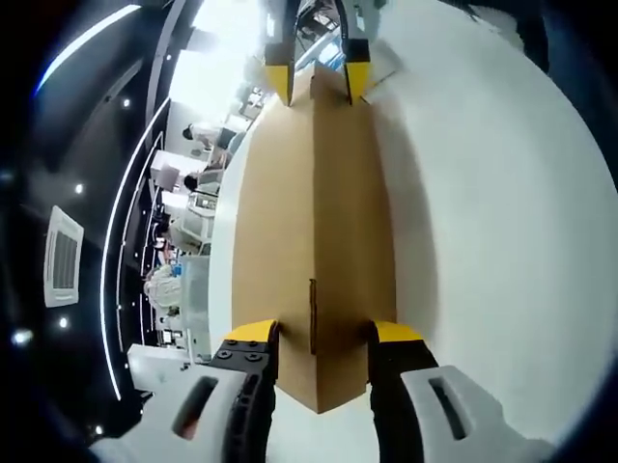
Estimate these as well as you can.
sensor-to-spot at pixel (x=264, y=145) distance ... 18.9 cm
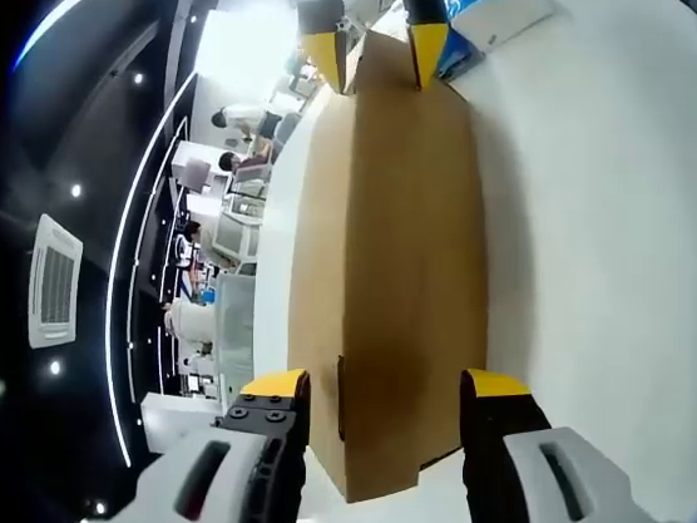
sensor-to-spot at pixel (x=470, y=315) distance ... 14.8 cm
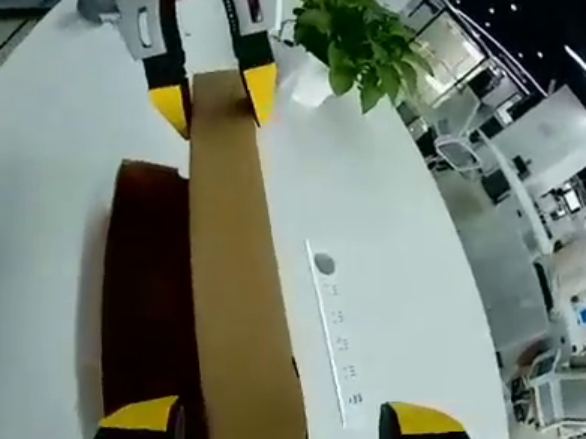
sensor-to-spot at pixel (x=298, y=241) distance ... 55.9 cm
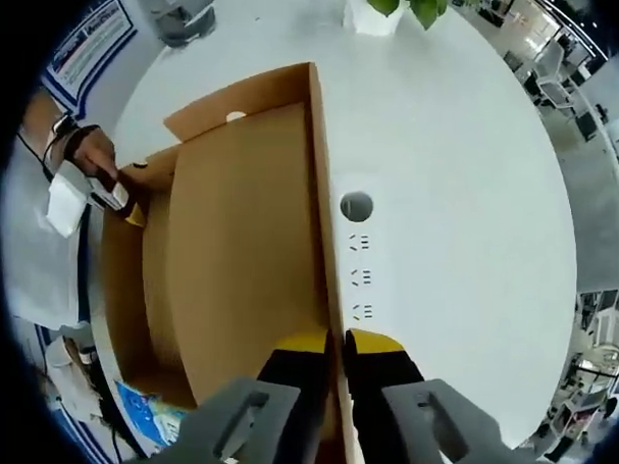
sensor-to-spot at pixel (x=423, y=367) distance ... 22.1 cm
